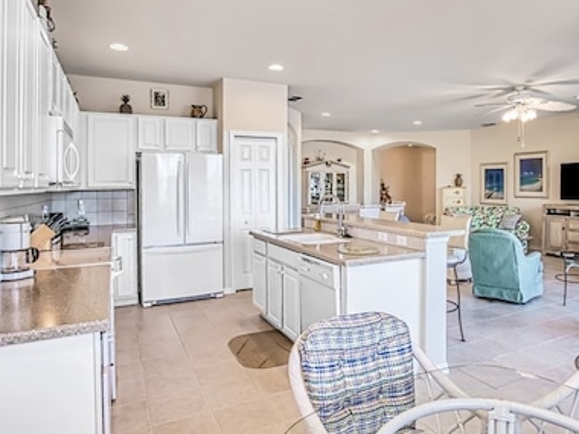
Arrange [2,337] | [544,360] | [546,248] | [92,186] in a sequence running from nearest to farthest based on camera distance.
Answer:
[2,337], [544,360], [92,186], [546,248]

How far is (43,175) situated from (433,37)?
10.6ft

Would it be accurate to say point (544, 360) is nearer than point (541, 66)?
Yes

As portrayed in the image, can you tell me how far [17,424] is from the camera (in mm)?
1643

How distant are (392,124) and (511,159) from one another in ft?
8.59

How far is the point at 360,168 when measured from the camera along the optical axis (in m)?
11.3

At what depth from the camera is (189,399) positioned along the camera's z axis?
9.79 ft

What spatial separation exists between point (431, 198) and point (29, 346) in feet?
35.9

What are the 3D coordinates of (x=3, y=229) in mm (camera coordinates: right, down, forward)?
(-1501, 67, 2668)

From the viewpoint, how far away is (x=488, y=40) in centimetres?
394

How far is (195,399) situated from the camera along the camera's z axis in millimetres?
2975

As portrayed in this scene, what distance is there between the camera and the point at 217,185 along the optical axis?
18.0ft

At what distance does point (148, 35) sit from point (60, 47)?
103cm

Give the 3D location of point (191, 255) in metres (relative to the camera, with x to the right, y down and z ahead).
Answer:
(-1.09, 0.44, 5.39)

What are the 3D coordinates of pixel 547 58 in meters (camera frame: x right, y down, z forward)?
(2.70, -1.66, 4.38)

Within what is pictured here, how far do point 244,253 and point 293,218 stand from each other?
88.7 inches

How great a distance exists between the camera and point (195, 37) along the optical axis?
4.17m

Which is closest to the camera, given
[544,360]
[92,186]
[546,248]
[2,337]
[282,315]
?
[2,337]

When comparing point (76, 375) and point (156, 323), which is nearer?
point (76, 375)

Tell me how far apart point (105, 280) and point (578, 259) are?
4.80 metres

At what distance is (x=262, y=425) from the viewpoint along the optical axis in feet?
8.50

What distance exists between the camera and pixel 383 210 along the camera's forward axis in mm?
8219
